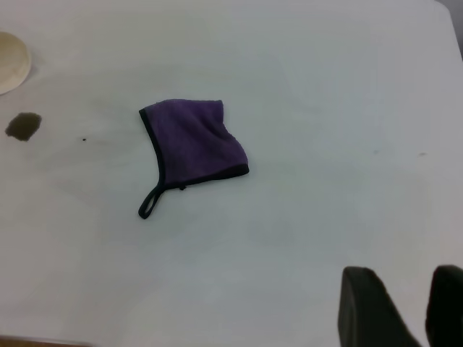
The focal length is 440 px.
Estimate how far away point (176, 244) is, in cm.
49.6
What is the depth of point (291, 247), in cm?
49.8
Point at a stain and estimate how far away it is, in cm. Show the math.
Location: (23, 126)
Endpoints: (13, 137), (35, 113)
Size in the image = sqrt((35 - 13)^2 + (137 - 113)^2) = 33 px
Real size ≈ 4.1 cm
Distance from the camera = focal length * real size / size in the image = 440 * 4.1 / 33 = 54.7 cm
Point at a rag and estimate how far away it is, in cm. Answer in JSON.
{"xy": [192, 141], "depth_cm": 55.9}
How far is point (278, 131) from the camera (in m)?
0.580
